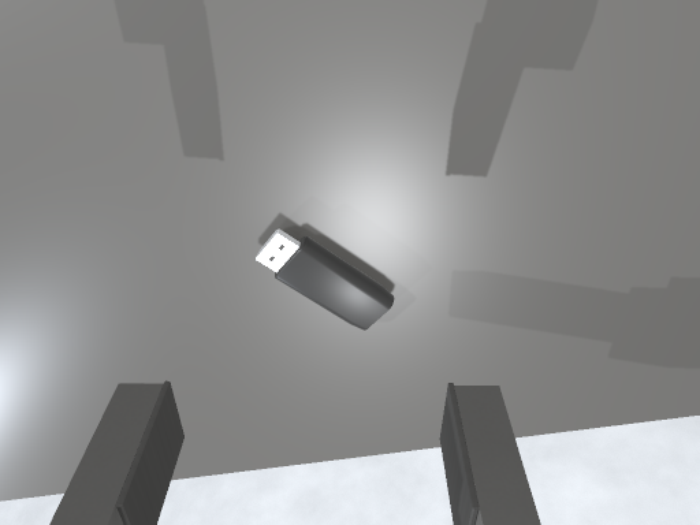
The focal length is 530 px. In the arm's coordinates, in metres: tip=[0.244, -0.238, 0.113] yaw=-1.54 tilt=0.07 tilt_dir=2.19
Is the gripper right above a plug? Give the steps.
Plug: pixel (326, 279)
Where the gripper would land: (332, 266)
Error right in the image ≈ -0.002 m
Error up in the image ≈ -0.006 m
Image right, in the arm's axes = (cos(yaw), sin(yaw)) = (cos(-1.54), sin(-1.54)) = (0.031, -1.000)
Image up, in the arm's axes = (-sin(yaw), cos(yaw)) = (1.000, 0.031)
Move = error right × image right + error up × image up = -0.002 × (0.031, -1.000) + (-0.006) × (1.000, 0.031) = (-0.006, 0.002) m
Goal = tip + move = (0.244, -0.238) + (-0.006, 0.002) = (0.238, -0.236) m
Distance to move = √((-0.006)² + 0.002²) = 0.006 m
Lined up (within 0.02 m)? 0.006 < 0.02, so yes
